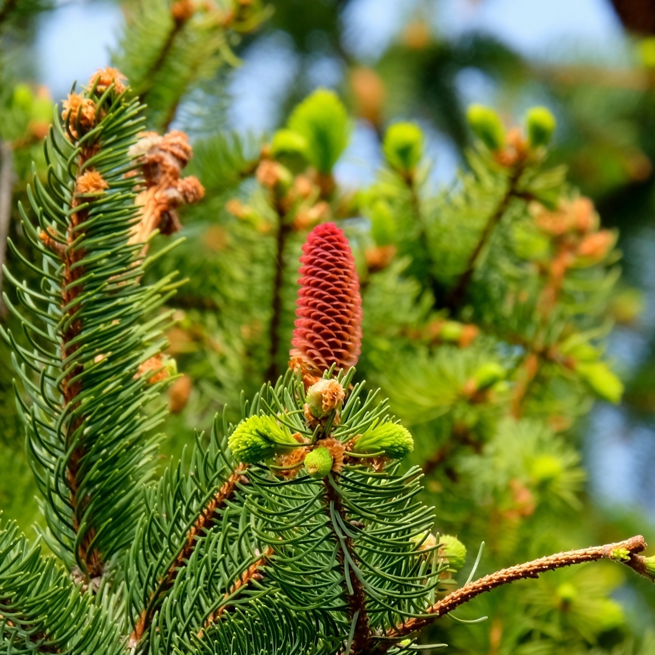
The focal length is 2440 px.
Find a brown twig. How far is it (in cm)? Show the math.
Location: (503, 580)
Edges: (372, 639), (643, 536)
Size in pixels = sqrt((643 - 372)^2 + (639 - 536)^2) = 290 px
Real size ≈ 8.9 cm
Depth = focal length * real size / size in pixels = 2440 * 8.9 / 290 = 74.9 cm
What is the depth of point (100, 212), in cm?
80.5
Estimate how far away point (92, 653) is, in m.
0.80
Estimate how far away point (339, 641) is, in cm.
77.7
